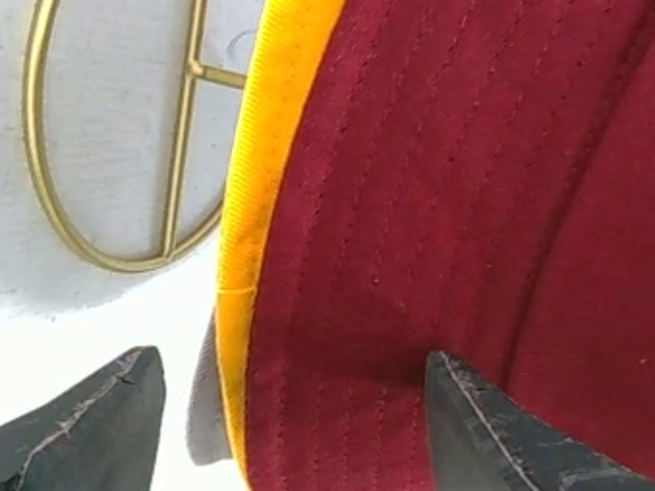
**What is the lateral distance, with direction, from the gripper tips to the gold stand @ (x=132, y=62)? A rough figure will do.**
5 centimeters left

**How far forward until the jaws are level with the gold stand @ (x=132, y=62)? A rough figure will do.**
Approximately 12 centimeters

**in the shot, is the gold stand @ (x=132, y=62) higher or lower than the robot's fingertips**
Higher

